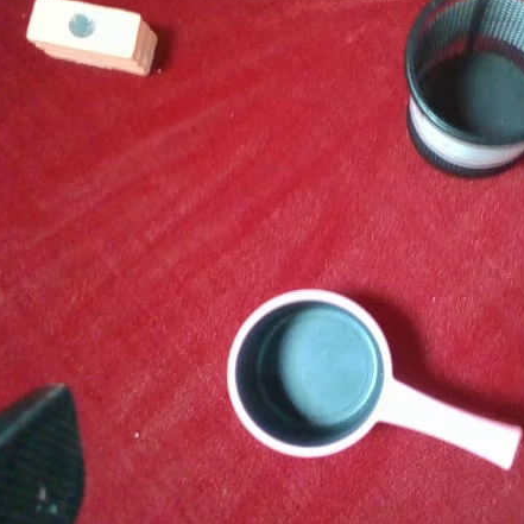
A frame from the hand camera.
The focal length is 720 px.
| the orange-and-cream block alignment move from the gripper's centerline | 16.4 cm to the left, 2.8 cm up |
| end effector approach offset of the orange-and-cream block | 34.6 cm |
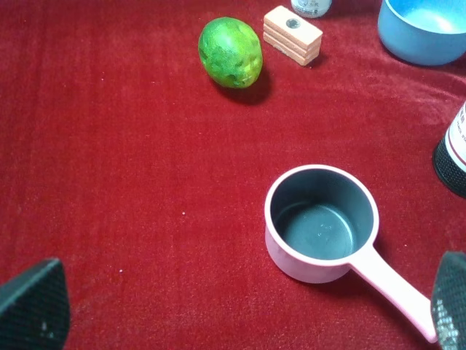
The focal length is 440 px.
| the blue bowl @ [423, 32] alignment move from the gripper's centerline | 19.0 cm to the right, 3.3 cm up |
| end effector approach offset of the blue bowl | 37.8 cm |
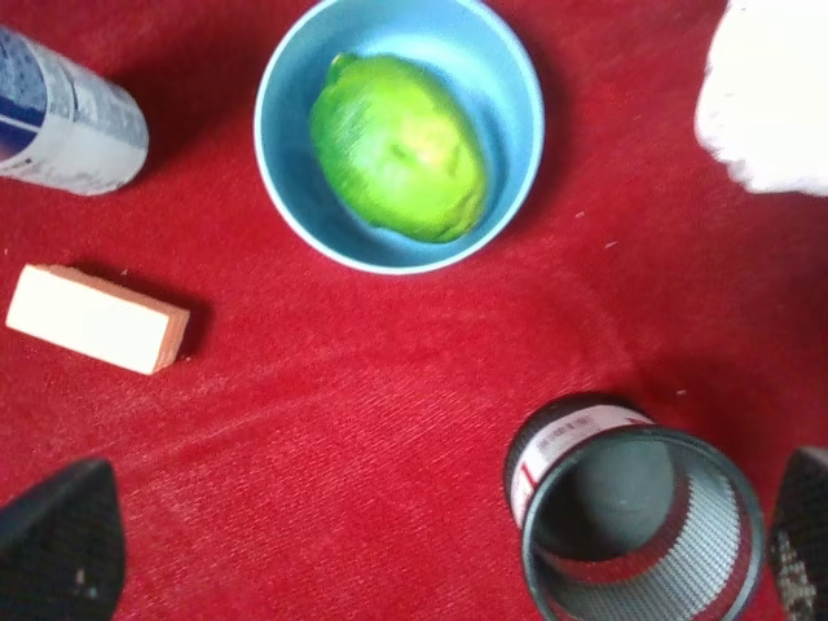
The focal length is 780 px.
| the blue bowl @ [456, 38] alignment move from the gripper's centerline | 1.3 cm to the right, 5.3 cm up |
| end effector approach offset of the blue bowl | 25.3 cm |
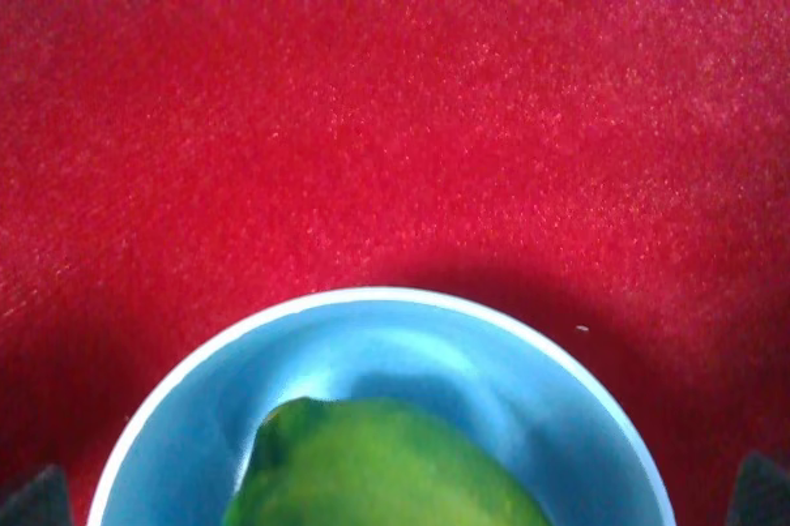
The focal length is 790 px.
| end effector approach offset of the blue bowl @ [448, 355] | 7.3 cm |
